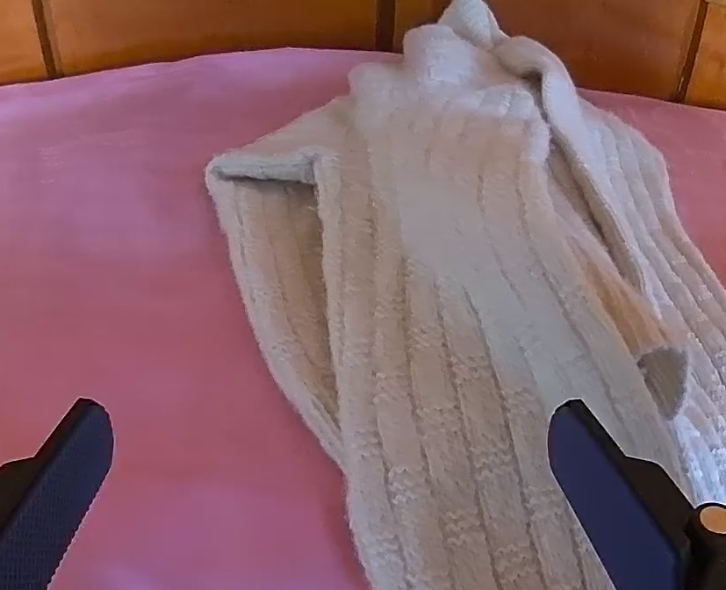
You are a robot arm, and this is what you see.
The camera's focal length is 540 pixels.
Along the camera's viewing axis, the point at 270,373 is 0.26 m out.
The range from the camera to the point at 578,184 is 0.35 m.
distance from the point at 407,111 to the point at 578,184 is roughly 0.14 m
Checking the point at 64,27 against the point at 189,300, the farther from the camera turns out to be the point at 64,27.
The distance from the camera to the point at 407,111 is 0.38 m.
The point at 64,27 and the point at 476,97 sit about 0.49 m from each other.
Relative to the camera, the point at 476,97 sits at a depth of 0.39 m.
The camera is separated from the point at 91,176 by 0.38 m.
